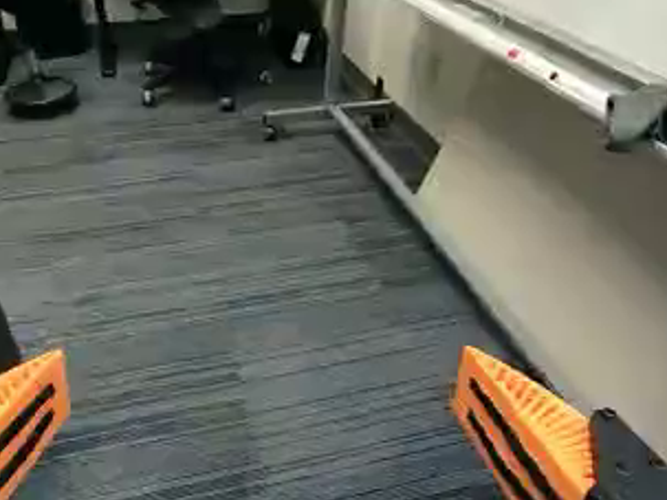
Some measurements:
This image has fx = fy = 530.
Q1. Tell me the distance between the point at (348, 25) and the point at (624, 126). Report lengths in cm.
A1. 205

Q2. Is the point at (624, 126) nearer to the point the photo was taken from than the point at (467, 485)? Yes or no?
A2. yes

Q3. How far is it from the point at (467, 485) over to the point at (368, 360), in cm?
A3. 34

